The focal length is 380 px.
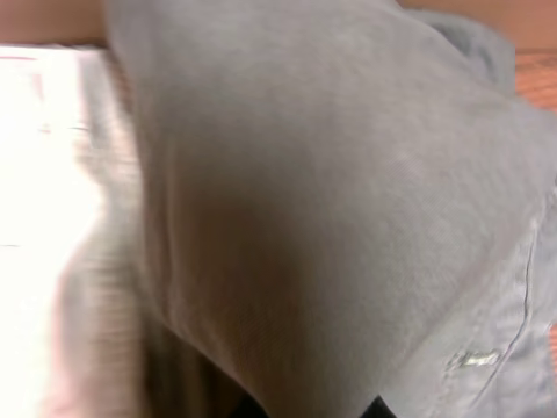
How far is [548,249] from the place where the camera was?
240 millimetres

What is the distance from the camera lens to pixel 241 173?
0.673 feet

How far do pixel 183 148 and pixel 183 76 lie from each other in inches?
1.82

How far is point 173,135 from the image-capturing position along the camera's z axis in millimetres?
218

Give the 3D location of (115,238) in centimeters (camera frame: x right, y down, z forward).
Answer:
(-10.1, 1.9, 24.5)

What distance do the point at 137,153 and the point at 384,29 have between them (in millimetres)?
177

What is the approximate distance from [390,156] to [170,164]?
12.6 cm

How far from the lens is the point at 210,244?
0.196 m

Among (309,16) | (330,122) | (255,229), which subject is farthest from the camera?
(309,16)

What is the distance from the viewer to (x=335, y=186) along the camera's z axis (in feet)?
0.676

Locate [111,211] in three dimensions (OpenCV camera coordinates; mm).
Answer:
(-105, 2, 249)

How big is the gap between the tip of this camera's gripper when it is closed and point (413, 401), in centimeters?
16.0

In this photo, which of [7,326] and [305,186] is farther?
[7,326]

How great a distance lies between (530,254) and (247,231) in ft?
0.629

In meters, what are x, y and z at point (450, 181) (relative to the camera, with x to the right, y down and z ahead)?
(0.106, -0.017, 0.223)

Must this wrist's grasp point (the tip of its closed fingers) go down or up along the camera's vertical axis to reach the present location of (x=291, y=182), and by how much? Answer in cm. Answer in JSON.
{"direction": "up", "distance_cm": 4.8}

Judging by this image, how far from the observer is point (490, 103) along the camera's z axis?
252 mm

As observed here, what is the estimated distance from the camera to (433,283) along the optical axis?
20.8 cm

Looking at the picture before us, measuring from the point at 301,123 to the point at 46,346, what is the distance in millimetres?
200

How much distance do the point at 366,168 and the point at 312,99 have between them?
0.052 m

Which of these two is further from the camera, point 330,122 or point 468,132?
point 468,132

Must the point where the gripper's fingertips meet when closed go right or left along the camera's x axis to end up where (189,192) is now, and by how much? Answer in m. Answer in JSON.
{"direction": "left", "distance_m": 0.055}

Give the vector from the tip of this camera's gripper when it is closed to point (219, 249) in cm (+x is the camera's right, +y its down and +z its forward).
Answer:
(-3.7, -1.4, 10.0)

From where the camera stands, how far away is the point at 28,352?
0.234 m

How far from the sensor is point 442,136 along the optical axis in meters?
0.231

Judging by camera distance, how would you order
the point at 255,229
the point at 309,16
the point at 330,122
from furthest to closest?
the point at 309,16
the point at 330,122
the point at 255,229

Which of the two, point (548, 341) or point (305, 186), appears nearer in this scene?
point (305, 186)
